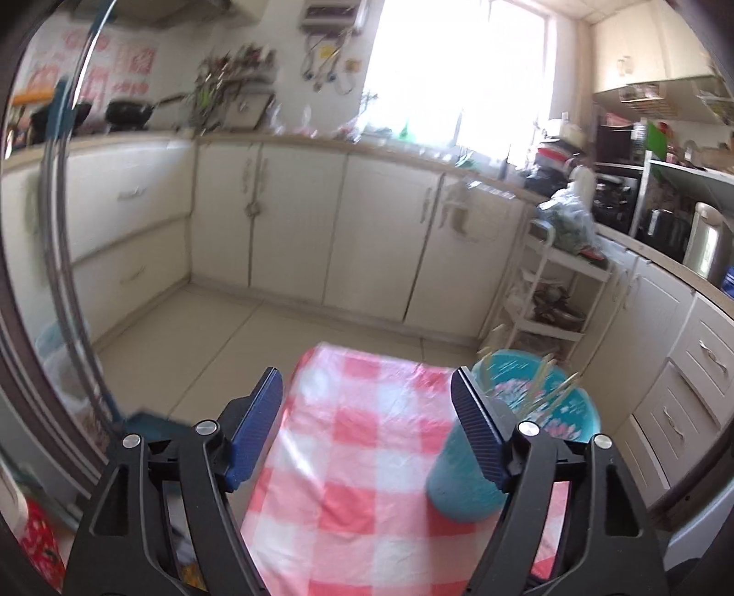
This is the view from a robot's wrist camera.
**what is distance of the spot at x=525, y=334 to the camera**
The spot at x=525, y=334 appears at a camera distance of 102.8 centimeters.

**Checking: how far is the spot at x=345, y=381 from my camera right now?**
From where the picture was taken, the spot at x=345, y=381 is about 38.8 centimeters away.

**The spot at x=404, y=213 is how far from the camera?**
The camera sees the spot at x=404, y=213 at a depth of 104.9 centimeters.

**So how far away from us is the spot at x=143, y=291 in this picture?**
From the viewpoint of this photo, the spot at x=143, y=291 is 94.4 centimeters away.

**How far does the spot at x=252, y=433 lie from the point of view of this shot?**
The camera sees the spot at x=252, y=433 at a depth of 8.2 centimeters.

